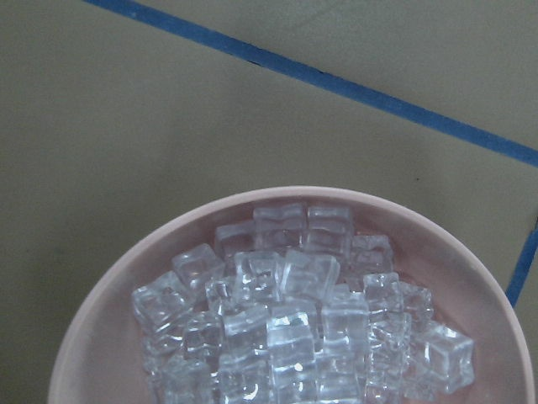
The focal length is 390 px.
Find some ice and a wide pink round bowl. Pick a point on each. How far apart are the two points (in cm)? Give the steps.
Ice: at (281, 225), depth ≈ 19.0 cm
Wide pink round bowl: at (97, 368), depth ≈ 18.1 cm
Difference across the image ≈ 10.8 cm
Depth difference = 19.0 − 18.1 = 0.9 cm
Straight-line distance = √(difference across the image² + depth difference²) = √(10.8² + 0.9²) = 10.8 cm
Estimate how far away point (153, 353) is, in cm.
20.9
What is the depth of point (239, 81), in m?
0.24
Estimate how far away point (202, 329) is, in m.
0.20
